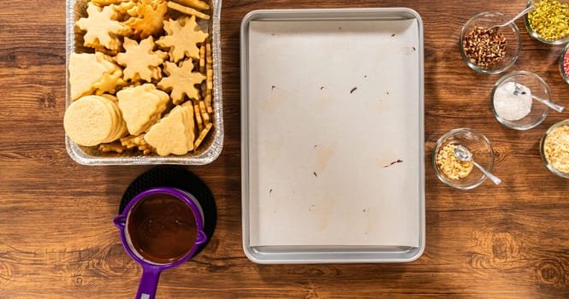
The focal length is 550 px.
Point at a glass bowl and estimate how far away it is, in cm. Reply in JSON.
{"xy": [477, 156], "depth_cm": 101.7}
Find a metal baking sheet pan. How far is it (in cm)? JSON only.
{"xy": [333, 136], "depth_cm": 99.9}
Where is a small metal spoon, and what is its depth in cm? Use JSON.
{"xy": [537, 98], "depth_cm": 99.7}
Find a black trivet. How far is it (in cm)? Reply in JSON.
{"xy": [177, 183], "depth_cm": 100.3}
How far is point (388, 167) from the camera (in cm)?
100.1
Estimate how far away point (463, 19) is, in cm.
101.4
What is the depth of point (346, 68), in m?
1.00
